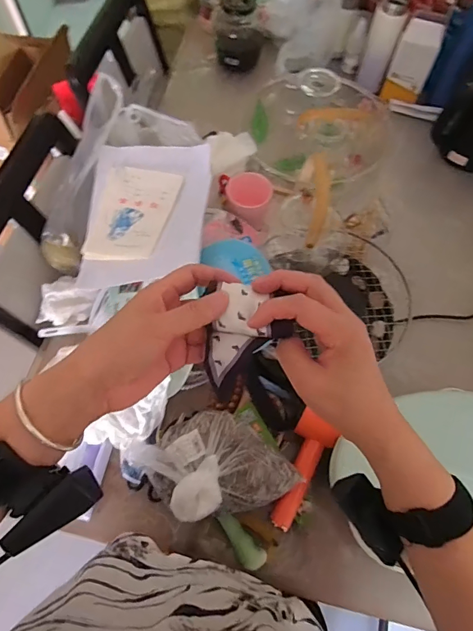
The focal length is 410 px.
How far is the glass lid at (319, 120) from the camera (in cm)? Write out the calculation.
Edge pixels: (249, 126), (387, 126)
Actual size ≈ 29.7 cm
Size in the image = 387 − 249 = 138 px
Distance from the camera = focal length × actual size ÷ size in the image = 410 × 29.7 ÷ 138 = 88.2 cm
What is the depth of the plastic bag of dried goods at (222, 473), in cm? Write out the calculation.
Edge pixels: (181, 415), (260, 507)
Actual size ≈ 16.7 cm
Size in the image = √((260 − 181)² + (507 − 415)²) = 121 px
Distance from the camera = focal length × actual size ÷ size in the image = 410 × 16.7 ÷ 121 = 56.6 cm
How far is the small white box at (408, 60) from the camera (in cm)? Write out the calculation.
Edge pixels: (430, 20), (396, 100)
Actual size ≈ 19.4 cm
Size in the image = √((430 − 396)² + (100 − 20)²) = 87 px
Distance from the camera = focal length × actual size ÷ size in the image = 410 × 19.4 ÷ 87 = 91.4 cm
